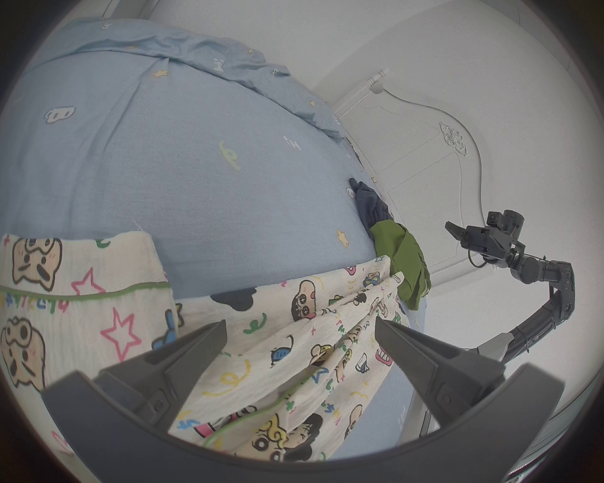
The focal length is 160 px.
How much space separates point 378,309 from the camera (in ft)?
0.81

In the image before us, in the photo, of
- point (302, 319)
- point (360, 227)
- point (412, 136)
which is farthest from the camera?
point (412, 136)

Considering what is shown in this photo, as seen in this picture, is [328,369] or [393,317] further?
[393,317]

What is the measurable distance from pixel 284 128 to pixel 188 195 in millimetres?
333

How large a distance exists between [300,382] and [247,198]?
189 millimetres

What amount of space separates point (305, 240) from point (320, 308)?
89 millimetres

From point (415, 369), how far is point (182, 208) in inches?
7.35

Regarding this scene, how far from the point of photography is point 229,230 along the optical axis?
14.5 cm

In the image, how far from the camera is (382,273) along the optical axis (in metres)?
0.31

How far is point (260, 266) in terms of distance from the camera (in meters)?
0.15

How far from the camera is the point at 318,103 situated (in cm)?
56.3

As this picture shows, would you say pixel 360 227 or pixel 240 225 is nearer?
pixel 240 225

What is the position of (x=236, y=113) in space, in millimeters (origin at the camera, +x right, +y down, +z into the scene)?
(-119, -234, 238)

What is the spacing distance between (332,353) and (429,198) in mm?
956

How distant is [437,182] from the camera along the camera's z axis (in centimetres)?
69.5

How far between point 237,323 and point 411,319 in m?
0.53

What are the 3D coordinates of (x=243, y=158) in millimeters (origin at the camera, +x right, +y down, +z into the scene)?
(-81, -115, 202)

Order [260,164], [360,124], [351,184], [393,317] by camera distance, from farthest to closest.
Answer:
[360,124] → [351,184] → [393,317] → [260,164]

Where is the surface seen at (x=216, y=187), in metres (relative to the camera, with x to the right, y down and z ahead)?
(-0.089, -0.057, 0.154)

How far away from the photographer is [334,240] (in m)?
0.28

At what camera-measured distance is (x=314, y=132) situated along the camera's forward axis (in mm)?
526

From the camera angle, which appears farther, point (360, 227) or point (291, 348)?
point (360, 227)

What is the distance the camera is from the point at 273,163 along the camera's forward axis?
0.815 feet
